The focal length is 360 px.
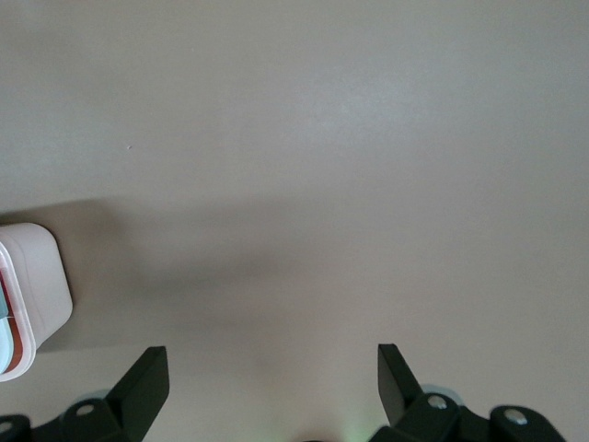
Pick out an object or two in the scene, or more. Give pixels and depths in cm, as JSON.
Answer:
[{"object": "table", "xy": [272, 369], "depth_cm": 66.8}]

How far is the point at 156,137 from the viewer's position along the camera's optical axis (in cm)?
58.7

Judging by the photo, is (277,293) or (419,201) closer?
(419,201)

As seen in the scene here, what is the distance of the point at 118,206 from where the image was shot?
61.3 cm

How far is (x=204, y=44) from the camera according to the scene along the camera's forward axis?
1.818 feet

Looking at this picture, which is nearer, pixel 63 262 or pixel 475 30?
pixel 475 30

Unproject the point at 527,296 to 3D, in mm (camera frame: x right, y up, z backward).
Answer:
(407, -130, -621)

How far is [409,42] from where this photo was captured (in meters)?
0.544

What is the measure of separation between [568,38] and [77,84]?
0.770 metres

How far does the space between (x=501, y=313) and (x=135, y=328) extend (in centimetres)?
66.6

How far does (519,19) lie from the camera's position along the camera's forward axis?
1.746 feet

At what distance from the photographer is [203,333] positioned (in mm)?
657

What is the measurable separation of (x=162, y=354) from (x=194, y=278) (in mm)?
509

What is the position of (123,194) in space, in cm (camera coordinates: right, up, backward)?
(-29.7, 4.8, -60.8)

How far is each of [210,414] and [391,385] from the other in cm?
67.4

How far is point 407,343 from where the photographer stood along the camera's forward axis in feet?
2.126

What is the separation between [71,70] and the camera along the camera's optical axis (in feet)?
1.865

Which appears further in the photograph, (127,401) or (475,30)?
(475,30)
